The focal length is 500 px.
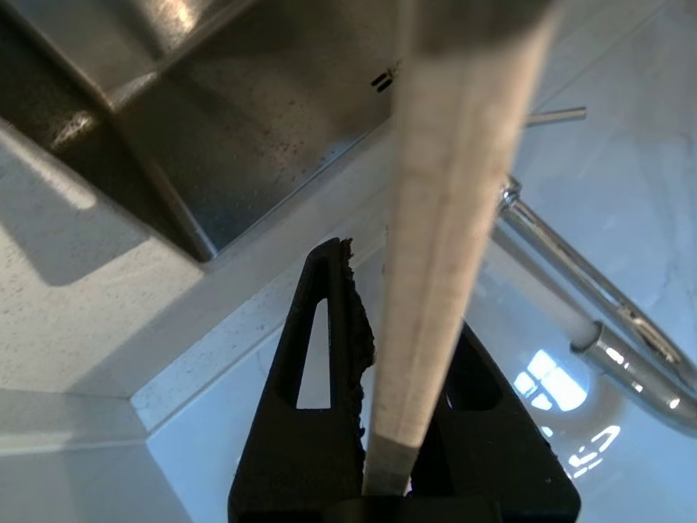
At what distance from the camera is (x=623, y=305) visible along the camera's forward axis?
0.43 m

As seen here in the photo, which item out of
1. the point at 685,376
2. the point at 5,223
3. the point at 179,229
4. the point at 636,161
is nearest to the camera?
the point at 5,223

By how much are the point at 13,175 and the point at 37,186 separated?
0.01 meters

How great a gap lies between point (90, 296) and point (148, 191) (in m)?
0.14

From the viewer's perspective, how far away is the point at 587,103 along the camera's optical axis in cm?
54.8

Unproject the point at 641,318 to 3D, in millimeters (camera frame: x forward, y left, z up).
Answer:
(418, -237, -46)

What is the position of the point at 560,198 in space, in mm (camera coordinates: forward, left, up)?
(522, -214, 64)

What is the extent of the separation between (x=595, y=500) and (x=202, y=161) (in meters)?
0.47

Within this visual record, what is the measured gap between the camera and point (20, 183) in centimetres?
23.5

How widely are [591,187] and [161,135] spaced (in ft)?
1.42

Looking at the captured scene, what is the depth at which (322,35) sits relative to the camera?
496 millimetres

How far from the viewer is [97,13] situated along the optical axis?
41.7cm

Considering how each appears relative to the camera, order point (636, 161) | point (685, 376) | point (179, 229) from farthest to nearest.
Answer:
point (636, 161) > point (179, 229) > point (685, 376)

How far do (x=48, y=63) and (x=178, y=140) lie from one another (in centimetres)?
12.3

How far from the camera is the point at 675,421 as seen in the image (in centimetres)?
28.8

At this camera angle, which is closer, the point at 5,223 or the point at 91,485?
the point at 5,223

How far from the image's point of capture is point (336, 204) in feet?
1.61

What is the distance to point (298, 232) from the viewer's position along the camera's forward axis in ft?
1.59

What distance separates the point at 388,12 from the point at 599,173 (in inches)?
10.52

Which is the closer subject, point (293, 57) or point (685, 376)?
point (685, 376)

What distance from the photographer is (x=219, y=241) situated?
0.45 metres

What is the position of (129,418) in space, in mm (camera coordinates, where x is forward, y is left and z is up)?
(479, 216, -154)

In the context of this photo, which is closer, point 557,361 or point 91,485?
point 91,485
